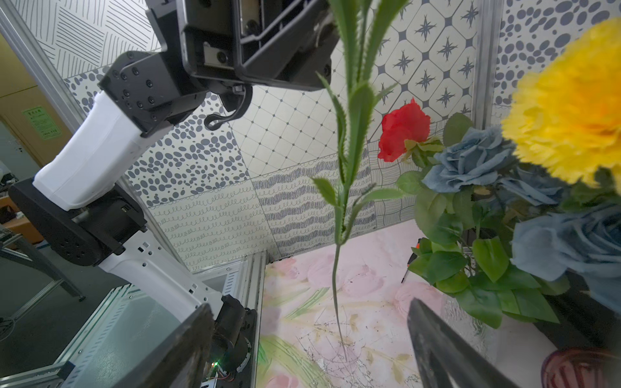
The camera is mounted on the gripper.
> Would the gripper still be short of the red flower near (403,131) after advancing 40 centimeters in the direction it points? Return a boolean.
false
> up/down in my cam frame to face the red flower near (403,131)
up
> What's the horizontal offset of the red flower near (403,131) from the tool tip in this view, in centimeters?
right by 13.2 centimeters
